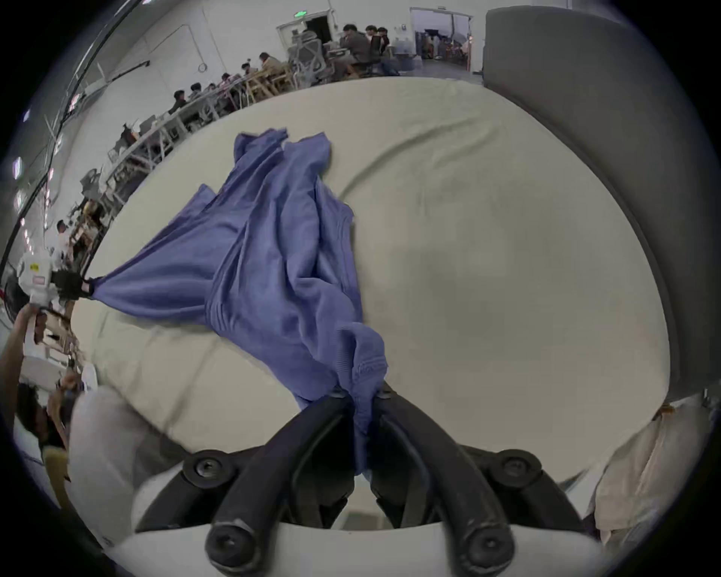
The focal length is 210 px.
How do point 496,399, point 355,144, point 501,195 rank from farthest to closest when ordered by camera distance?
point 355,144 > point 501,195 > point 496,399

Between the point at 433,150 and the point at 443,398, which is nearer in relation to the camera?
the point at 443,398

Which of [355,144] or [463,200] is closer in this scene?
[463,200]

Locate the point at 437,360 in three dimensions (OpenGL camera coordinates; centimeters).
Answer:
(7.5, -7.0, -19.1)

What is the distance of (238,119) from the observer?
703 millimetres

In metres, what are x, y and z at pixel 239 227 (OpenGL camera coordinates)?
(-0.140, 0.070, -0.215)

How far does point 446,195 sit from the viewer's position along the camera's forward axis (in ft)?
0.810

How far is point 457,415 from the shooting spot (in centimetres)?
17.2

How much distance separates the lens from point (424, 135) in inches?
13.13

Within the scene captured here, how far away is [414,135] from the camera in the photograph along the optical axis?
1.099 ft

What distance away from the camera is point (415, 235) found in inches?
8.91

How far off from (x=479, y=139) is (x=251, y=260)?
18.11 inches

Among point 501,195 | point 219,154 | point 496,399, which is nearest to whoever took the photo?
point 496,399

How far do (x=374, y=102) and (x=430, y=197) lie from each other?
501 millimetres

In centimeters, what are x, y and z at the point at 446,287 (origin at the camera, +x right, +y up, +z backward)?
(9.2, 0.2, -21.7)

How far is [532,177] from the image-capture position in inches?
10.07

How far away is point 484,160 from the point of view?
28.0 centimetres

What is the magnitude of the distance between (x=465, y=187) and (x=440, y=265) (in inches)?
5.20

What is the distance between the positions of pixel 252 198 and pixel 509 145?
49.1cm

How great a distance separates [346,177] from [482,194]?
0.195 m

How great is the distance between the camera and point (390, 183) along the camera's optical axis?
0.269m

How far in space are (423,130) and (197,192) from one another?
0.509 meters
